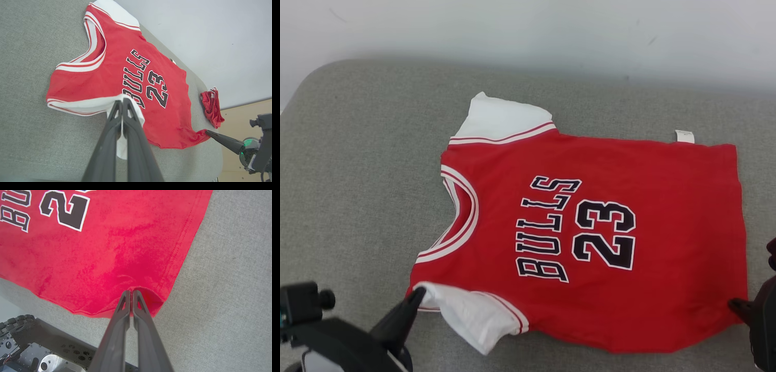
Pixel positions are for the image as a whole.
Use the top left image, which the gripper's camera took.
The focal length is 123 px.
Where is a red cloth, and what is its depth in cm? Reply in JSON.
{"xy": [212, 108], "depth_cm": 49.1}
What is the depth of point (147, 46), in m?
0.358
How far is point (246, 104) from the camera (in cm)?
112.7
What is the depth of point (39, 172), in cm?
16.5
